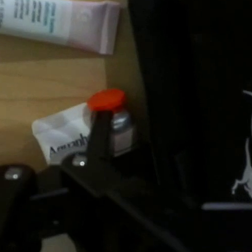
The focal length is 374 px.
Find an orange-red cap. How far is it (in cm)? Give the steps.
Location: (107, 99)
Opposite edges: (87, 101), (126, 101)
Apparent size = 126 − 87 = 39 px
True size ≈ 1.8 cm
Distance = focal length × true size / apparent size = 374 × 1.8 / 39 = 17.3 cm
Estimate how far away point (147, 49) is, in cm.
16.2
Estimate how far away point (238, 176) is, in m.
0.175
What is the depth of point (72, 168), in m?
0.111
